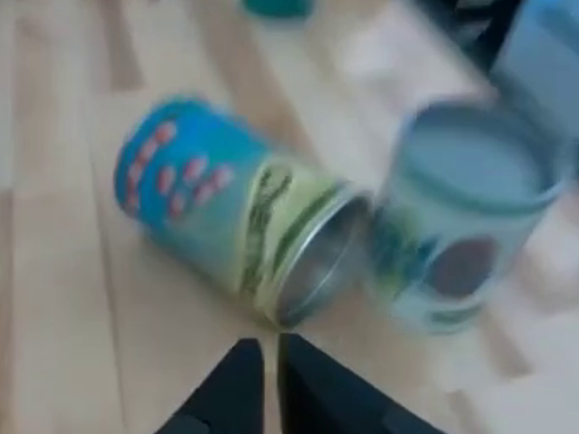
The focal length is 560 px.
### Where does the upright can at (455, 209) sit, left or right, with respect to the gripper?
Right

### State the lateral offset of the tipped can at (236, 209) with respect to the gripper tips.
0.002 m left

### Quick check: fingertips to the upright can at (455, 209), along the approach axis, how far?
Roughly 0.101 m

